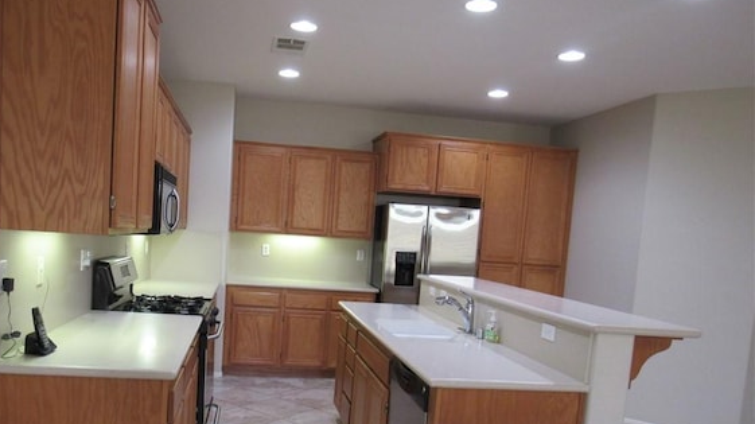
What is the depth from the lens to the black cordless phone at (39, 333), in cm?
216.2
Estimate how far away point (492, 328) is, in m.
2.975
